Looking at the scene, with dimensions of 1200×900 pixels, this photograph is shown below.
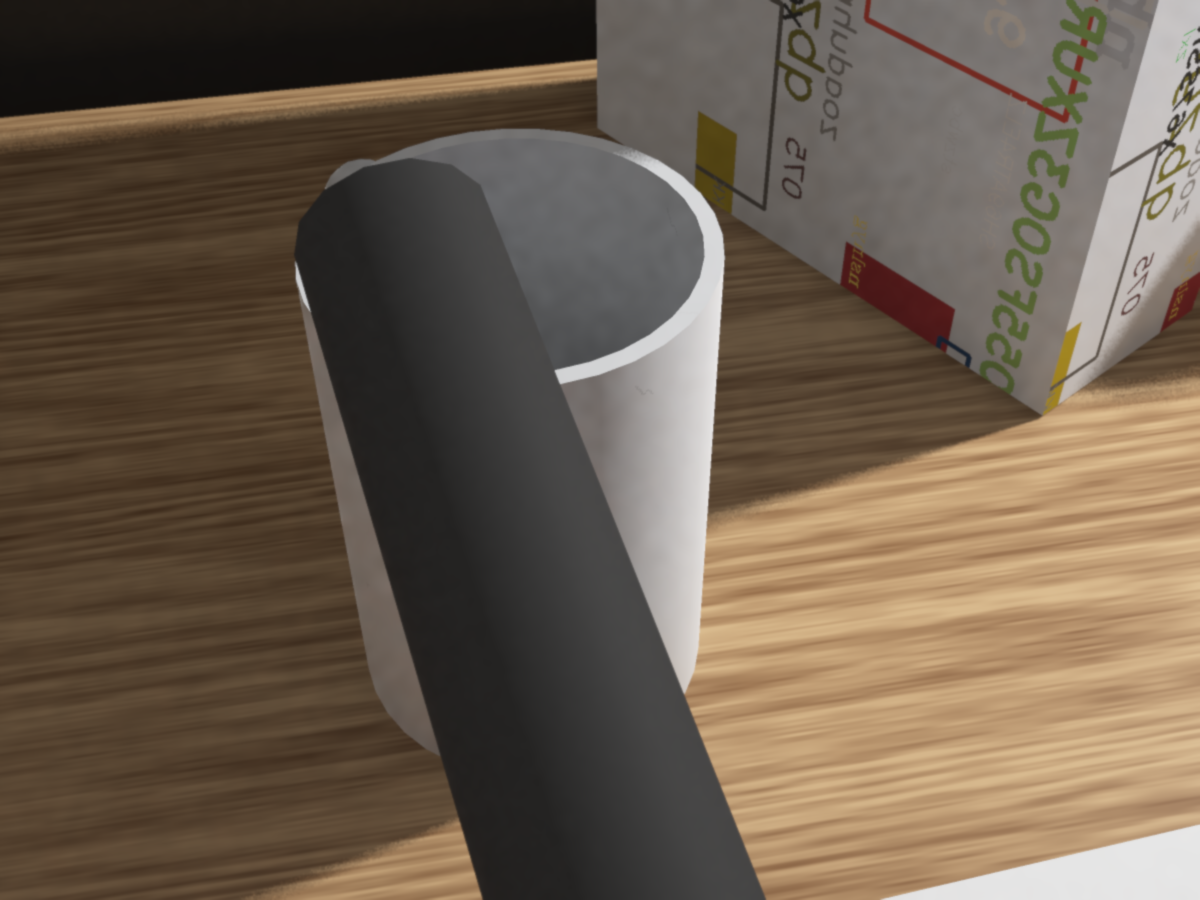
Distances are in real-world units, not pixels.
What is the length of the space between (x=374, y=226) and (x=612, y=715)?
0.06m

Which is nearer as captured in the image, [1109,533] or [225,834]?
[225,834]

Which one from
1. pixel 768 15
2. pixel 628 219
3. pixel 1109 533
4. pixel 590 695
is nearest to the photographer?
pixel 590 695

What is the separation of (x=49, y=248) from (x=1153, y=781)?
0.29 m

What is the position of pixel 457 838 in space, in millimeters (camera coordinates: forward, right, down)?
(265, -25, 69)

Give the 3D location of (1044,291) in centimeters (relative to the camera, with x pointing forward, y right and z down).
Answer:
(32.3, 9.6, -3.4)

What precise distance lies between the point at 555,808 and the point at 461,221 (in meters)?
0.06

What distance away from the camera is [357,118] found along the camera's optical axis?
43.3cm

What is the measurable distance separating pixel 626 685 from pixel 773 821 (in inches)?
6.12

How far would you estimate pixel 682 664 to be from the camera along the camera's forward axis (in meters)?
0.28

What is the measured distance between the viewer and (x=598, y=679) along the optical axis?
0.398 feet

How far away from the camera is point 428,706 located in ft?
0.43

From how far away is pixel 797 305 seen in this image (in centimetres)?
37.1

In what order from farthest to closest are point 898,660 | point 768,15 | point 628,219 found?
point 768,15 > point 898,660 > point 628,219

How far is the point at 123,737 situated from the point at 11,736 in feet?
0.07

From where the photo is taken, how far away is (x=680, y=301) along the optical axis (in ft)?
0.83

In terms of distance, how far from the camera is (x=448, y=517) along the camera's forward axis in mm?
131

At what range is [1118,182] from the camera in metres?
0.30

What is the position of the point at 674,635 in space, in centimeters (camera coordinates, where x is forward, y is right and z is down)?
(26.7, 1.3, 3.3)

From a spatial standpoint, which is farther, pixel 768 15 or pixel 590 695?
pixel 768 15

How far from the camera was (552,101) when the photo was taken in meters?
0.44

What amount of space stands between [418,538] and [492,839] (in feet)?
0.09

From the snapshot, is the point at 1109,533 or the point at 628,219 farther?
the point at 1109,533
